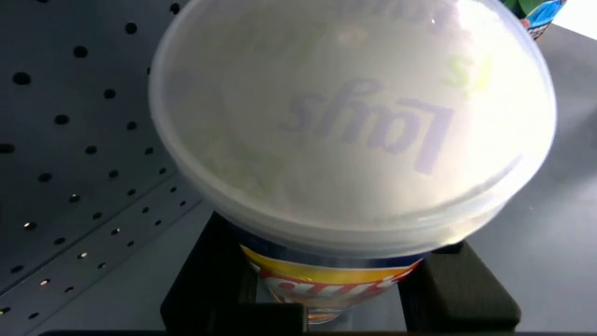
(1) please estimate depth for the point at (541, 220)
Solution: Depth: 251 millimeters.
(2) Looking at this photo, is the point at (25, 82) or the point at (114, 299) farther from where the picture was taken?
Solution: The point at (114, 299) is deeper.
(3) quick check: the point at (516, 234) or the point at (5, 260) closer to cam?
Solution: The point at (5, 260) is closest.
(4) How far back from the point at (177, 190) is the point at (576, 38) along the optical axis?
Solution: Something like 137 millimeters.
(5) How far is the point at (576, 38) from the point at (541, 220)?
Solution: It comes to 297 millimeters.
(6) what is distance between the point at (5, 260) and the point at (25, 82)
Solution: I'd say 110 millimeters.
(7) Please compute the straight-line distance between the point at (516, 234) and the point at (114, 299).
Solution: approx 317 millimeters
